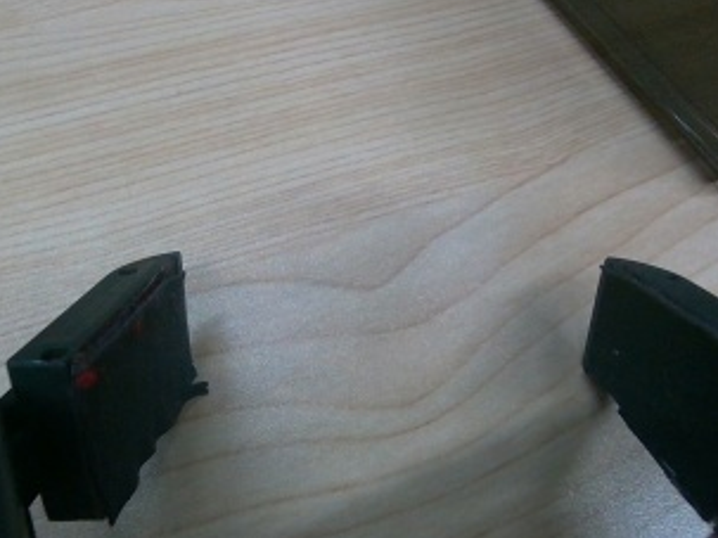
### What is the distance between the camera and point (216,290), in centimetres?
10.6 cm.

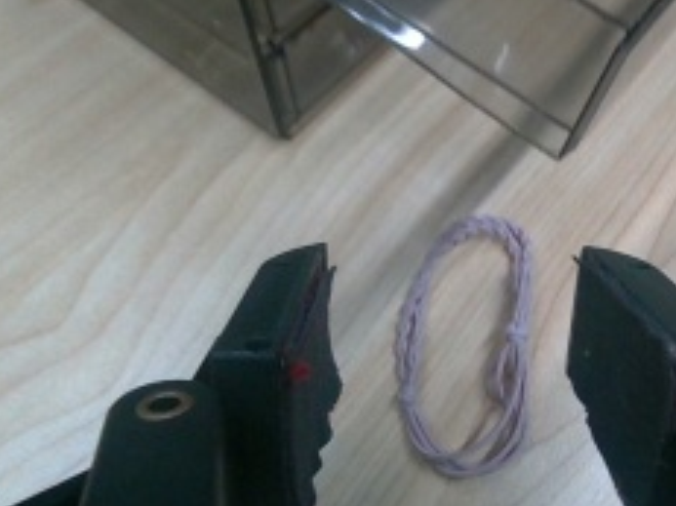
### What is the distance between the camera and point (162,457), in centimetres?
6.4 cm.

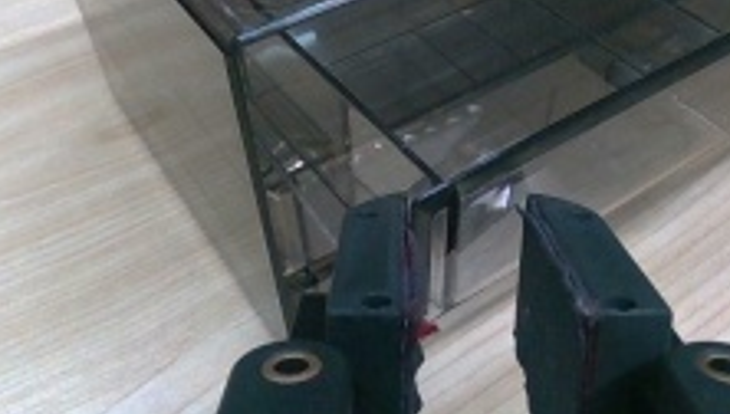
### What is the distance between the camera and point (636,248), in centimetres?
21.3 cm.

